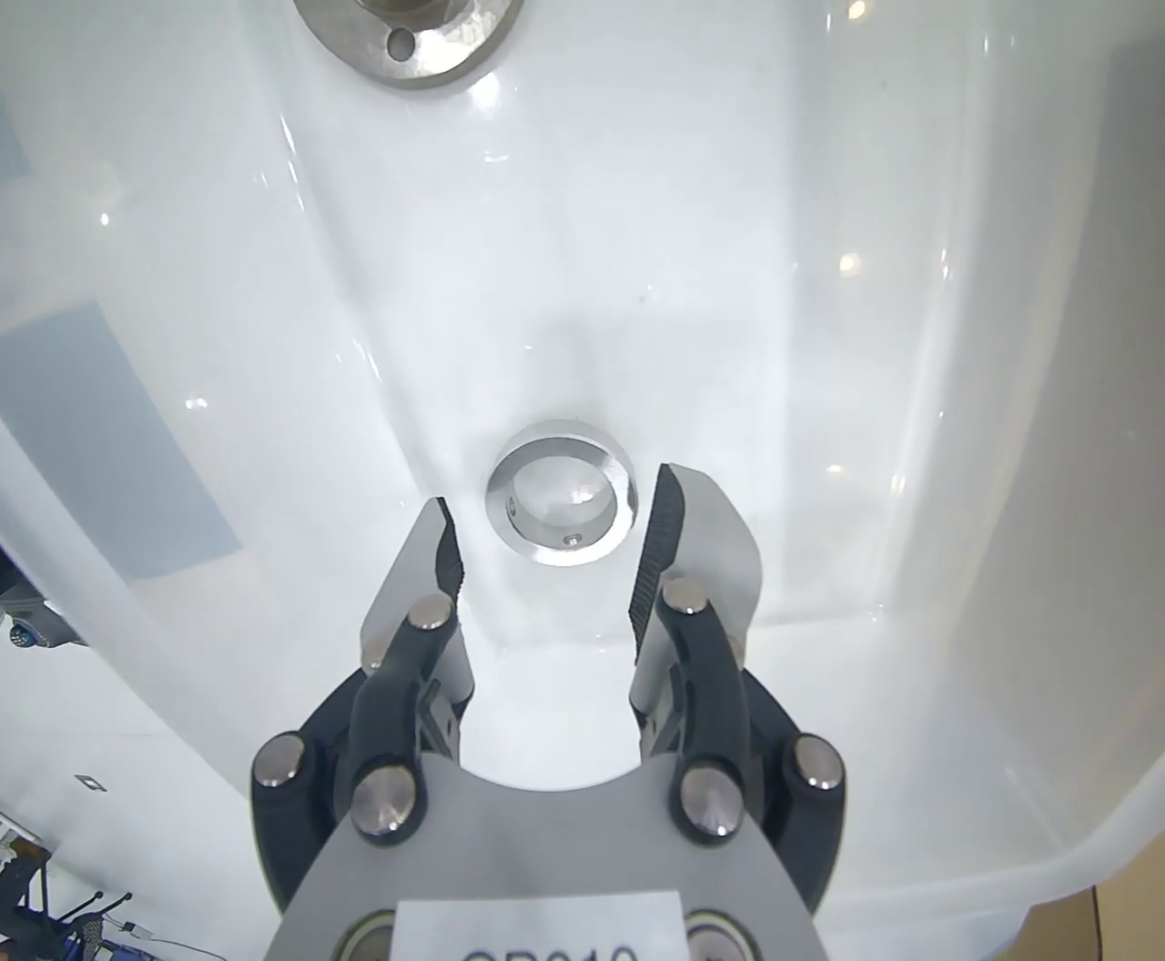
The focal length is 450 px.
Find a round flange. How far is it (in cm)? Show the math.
Location: (560, 491)
Edge pixels: (498, 461), (630, 527)
Size in pixels = sqrt((630 - 498)**2 + (527 - 461)**2) = 148 px
Actual size ~ 4.9 cm
Distance = focal length * actual size / size in pixels = 450 * 4.9 / 148 = 14.9 cm
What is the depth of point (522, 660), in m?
0.199
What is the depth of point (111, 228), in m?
0.118
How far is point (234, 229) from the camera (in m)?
0.119
